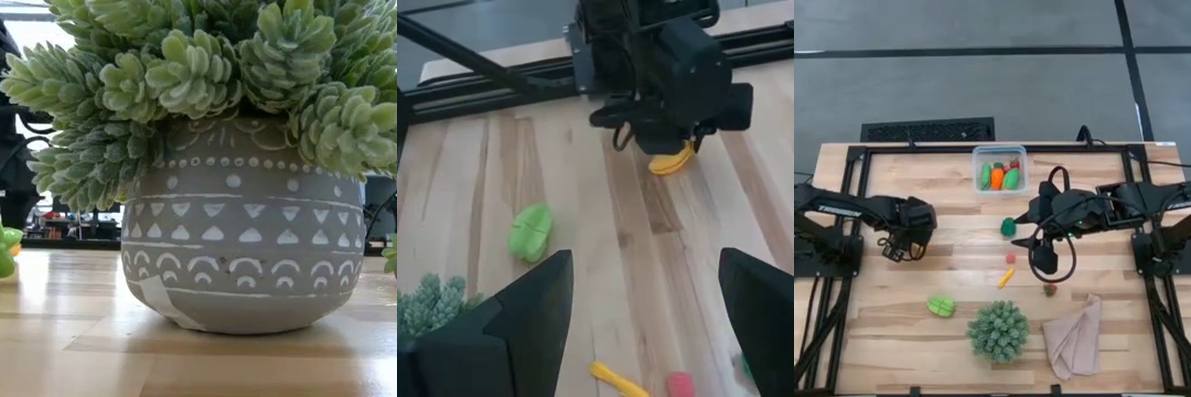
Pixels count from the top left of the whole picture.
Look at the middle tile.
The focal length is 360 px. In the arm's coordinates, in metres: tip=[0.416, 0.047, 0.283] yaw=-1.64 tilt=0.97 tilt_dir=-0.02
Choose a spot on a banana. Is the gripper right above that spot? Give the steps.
Banana: at (673, 163)
Where the gripper would land: (647, 392)
Error right in the picture ≈ 0.051 m
Error up in the picture ≈ 0.278 m
Picture right, in the arm's axes = (cos(yaw), sin(yaw)) = (cos(-1.64), sin(-1.64)) = (-0.069, -0.998)
Picture up, in the arm's axes = (-sin(yaw), cos(yaw)) = (0.998, -0.069)
Move = error right · picture right + error up · picture up = 0.051 · (-0.069, -0.998) + 0.278 · (0.998, -0.069) = (0.274, -0.070) m
New position = tip + move = (0.416, 0.047) + (0.274, -0.070) = (0.690, -0.023) m
Distance to move = √(0.274² + (-0.070)²) = 0.283 m
Lined up (within 0.02 m)? 0.283 ≥ 0.02, so no
